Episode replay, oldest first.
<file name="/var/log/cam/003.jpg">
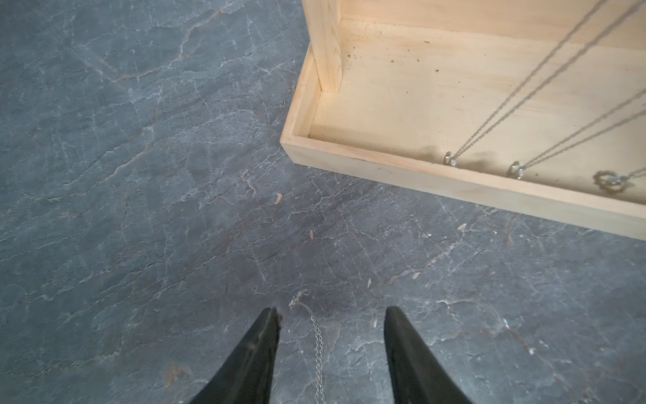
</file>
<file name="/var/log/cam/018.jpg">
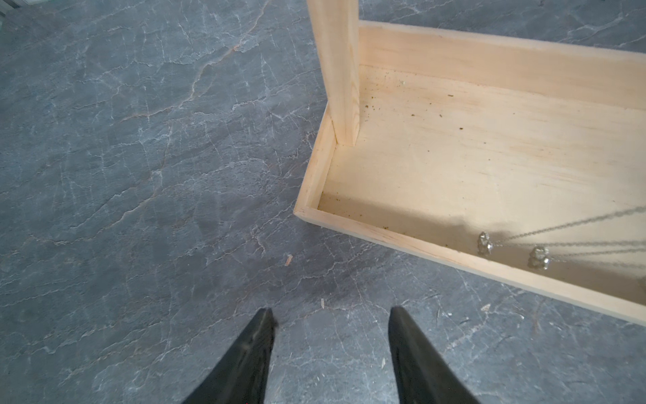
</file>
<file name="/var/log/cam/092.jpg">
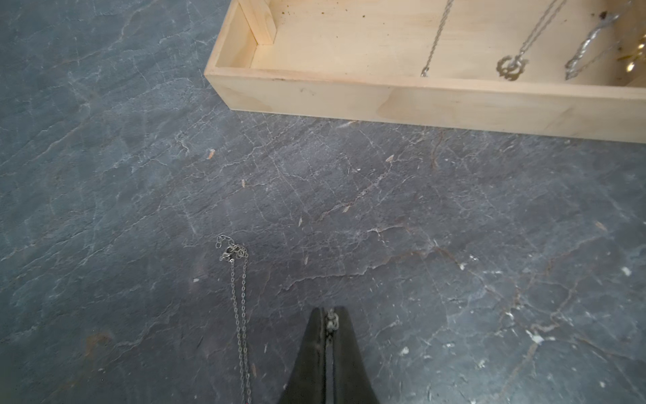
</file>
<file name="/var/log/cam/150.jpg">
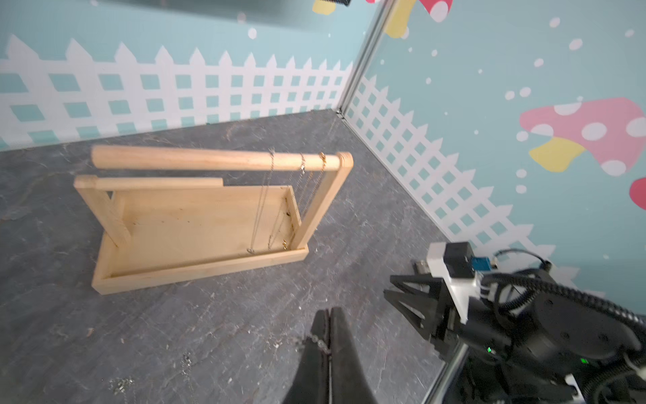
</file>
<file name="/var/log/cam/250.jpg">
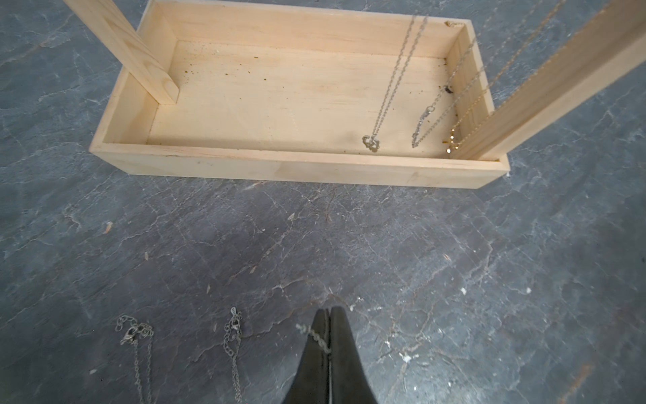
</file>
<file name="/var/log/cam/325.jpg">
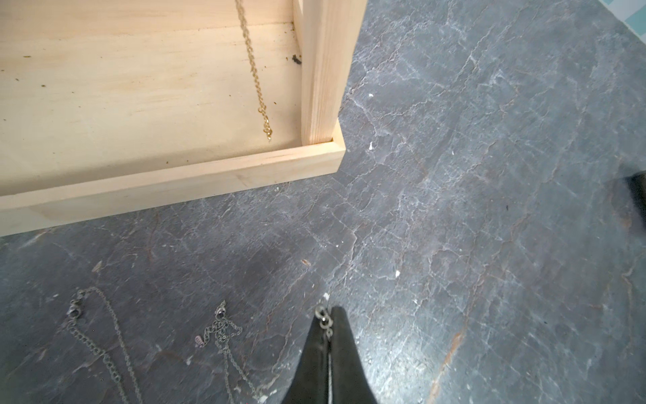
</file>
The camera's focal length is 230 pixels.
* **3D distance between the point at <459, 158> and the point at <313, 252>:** 145 mm
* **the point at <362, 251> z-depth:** 163 mm
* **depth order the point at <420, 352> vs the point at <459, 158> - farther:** the point at <459, 158>
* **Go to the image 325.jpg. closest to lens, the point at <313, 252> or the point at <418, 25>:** the point at <313, 252>
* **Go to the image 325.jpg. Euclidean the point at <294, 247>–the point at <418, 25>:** 243 mm
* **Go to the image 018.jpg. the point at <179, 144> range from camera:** 216 mm
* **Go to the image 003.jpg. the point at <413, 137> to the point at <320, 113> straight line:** 80 mm
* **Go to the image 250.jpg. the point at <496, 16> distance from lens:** 283 mm
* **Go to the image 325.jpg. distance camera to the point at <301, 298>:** 149 mm
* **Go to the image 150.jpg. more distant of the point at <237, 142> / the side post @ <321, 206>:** the point at <237, 142>
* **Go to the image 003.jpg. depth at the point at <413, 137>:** 182 mm
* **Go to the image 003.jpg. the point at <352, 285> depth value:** 164 mm
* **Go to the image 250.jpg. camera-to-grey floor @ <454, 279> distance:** 177 mm
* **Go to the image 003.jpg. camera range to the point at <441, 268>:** 160 mm
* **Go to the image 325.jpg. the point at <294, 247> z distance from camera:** 158 mm
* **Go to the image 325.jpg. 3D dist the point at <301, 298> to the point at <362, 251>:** 52 mm
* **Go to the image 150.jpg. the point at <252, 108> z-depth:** 658 mm
